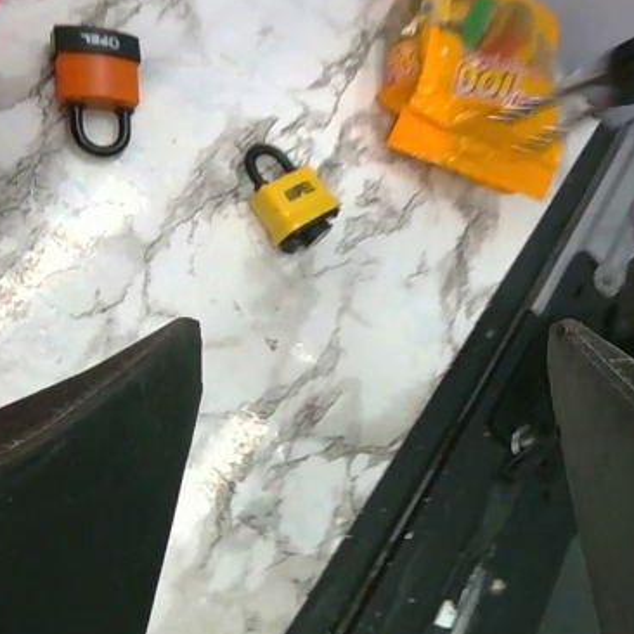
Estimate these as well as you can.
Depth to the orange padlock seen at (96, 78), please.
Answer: 37.2 cm
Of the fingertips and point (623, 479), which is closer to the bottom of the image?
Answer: Point (623, 479)
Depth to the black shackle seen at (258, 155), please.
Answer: 42.9 cm
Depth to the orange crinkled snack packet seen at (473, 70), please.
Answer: 49.9 cm
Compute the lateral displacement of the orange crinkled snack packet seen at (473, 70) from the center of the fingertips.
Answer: Right: 5.7 cm
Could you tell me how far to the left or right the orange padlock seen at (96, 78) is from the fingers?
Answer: Left: 16.4 cm
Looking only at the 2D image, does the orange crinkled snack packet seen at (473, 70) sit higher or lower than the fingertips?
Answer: Higher
